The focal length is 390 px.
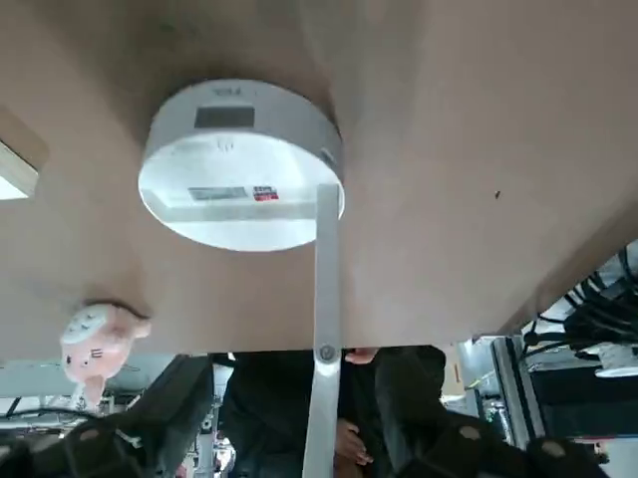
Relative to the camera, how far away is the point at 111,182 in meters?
0.26

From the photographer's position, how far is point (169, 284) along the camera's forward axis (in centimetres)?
41.7

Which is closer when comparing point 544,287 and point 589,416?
point 544,287

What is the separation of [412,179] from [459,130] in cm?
5.0

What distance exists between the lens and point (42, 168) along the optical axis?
249 millimetres

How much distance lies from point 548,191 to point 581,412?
4395 mm

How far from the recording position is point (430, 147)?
0.24 meters

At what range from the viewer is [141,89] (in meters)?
0.20

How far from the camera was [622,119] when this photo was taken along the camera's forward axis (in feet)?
0.73

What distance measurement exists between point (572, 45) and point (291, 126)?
13.8cm

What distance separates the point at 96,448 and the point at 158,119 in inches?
6.43

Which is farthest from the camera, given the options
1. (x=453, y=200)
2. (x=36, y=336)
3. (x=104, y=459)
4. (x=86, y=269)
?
(x=36, y=336)

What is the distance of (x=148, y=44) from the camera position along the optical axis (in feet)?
0.58

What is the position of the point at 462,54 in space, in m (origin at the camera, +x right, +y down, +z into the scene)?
(0.067, -0.091, 0.183)

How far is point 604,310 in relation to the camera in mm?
437

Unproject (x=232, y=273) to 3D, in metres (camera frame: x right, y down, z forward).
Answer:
(-0.092, 0.031, 0.397)

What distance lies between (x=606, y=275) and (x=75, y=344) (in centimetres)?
58.6

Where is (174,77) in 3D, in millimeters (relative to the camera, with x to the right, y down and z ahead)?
(-74, -83, 191)

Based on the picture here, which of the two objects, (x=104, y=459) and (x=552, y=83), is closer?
(x=104, y=459)

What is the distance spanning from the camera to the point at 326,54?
0.18m

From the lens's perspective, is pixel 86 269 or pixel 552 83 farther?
pixel 86 269

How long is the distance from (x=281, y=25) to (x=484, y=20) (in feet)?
0.29

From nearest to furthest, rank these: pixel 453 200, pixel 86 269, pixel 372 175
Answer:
pixel 372 175 → pixel 453 200 → pixel 86 269
